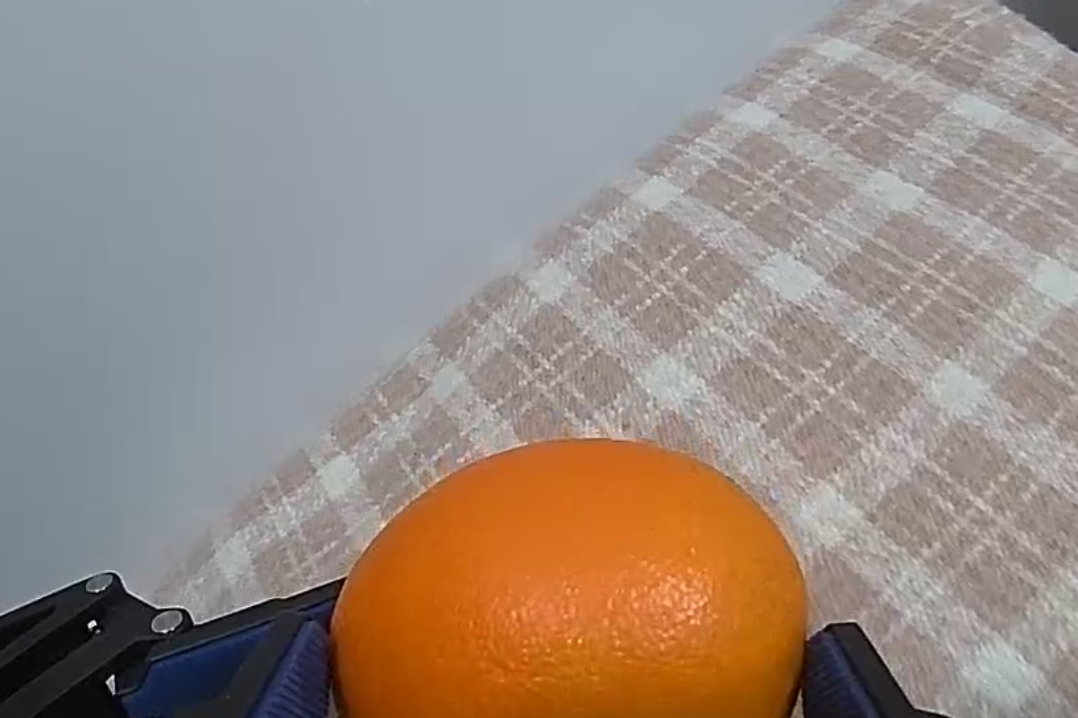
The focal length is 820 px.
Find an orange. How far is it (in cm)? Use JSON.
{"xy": [569, 638], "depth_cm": 9.4}
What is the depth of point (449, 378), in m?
0.213
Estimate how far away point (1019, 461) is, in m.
0.138
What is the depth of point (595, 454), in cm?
11.2
